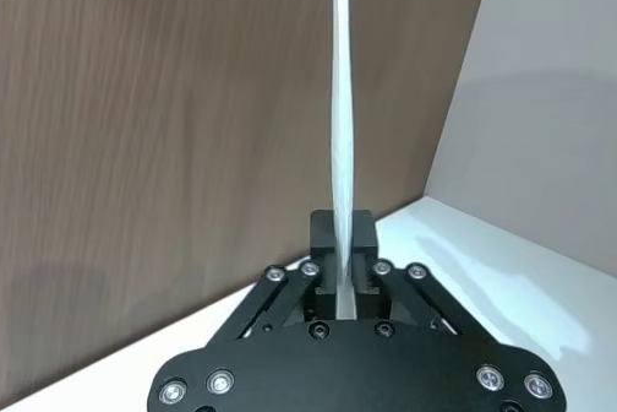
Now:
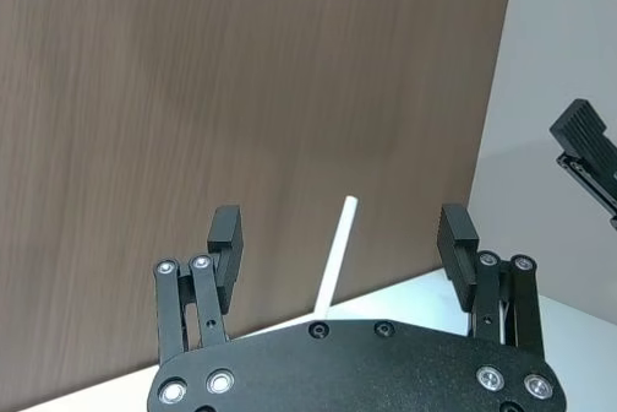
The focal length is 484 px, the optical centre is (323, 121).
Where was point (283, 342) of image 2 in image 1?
on the gripper
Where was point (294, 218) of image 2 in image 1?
[270, 162]
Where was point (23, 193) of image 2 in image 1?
out of view
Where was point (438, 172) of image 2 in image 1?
[419, 102]
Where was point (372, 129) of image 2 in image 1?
[363, 52]
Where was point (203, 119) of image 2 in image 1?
[163, 33]
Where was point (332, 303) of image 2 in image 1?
hidden
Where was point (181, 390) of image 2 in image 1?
on the gripper
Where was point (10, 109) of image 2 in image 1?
out of view
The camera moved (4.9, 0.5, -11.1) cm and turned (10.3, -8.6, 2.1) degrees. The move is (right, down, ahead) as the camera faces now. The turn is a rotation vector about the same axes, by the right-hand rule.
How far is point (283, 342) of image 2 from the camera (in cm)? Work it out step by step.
In image 1: it moves with the camera, so can't triangulate
Estimated depth: about 11.9 cm
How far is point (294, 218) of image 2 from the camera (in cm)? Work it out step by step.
In image 1: (270, 162)
Lens distortion: small
With the camera's turn undone = (270, 162) rotated by (-10.3, 8.6, -2.1) degrees = (346, 252)
Shift in x = 346 - 294 = 52 px
Pixels from centre = 346 - 323 = 23 px
Depth = (focal length * move right - pixels from centre * move ahead) / shift = (484 * 4.9 - 23 * (-11.1)) / 52 = (2371.6 - (-255.3)) / 52 = 2626.9 / 52 = 50.5 cm
